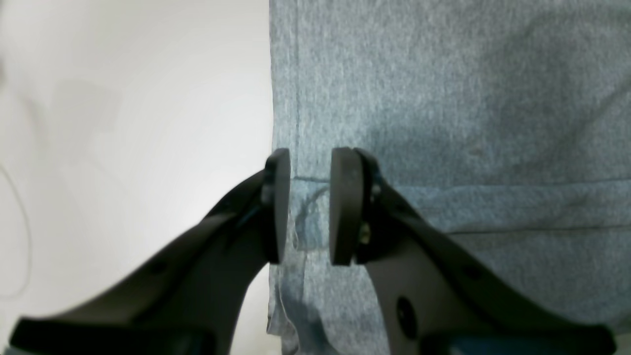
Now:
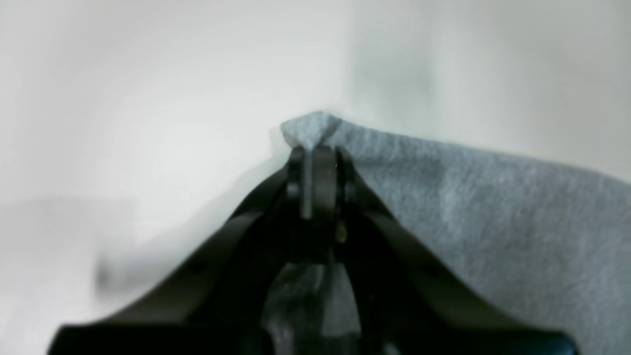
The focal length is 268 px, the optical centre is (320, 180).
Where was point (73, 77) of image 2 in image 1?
out of view
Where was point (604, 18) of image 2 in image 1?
out of view
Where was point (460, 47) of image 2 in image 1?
out of view
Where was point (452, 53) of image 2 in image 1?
out of view
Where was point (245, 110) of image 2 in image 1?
out of view
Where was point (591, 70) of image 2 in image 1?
out of view
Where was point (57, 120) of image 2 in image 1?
out of view
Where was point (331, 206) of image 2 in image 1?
moved
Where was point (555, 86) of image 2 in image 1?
out of view
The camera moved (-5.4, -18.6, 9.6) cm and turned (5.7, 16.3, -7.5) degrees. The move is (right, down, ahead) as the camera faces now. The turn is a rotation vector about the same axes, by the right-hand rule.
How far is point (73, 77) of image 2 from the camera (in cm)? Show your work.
In image 1: out of view, so can't triangulate
Depth by eye ~ 12.2 cm
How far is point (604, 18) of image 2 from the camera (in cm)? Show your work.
In image 1: out of view, so can't triangulate
Depth by eye ~ 19.9 cm
